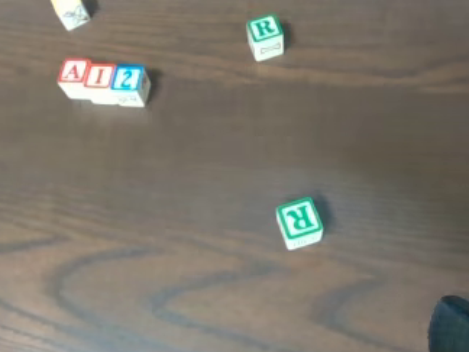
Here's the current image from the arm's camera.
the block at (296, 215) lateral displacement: Right: 8 cm
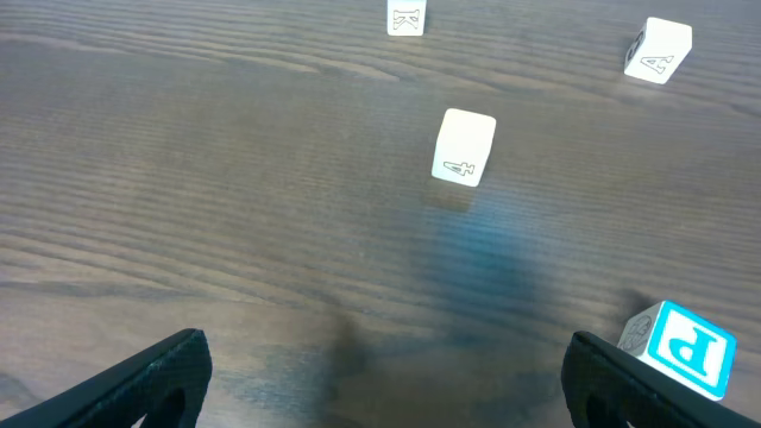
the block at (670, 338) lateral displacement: Right: 12 cm
